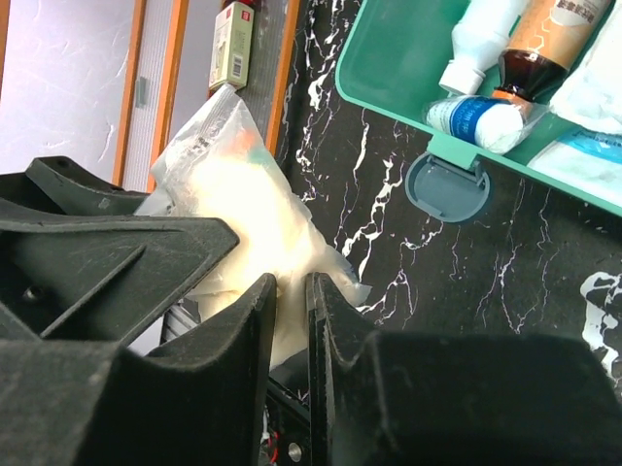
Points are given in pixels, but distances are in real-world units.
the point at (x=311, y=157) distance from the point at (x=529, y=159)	24.3 cm
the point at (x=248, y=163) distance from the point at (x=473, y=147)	11.0 cm
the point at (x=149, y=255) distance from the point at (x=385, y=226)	26.1 cm
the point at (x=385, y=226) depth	36.8 cm
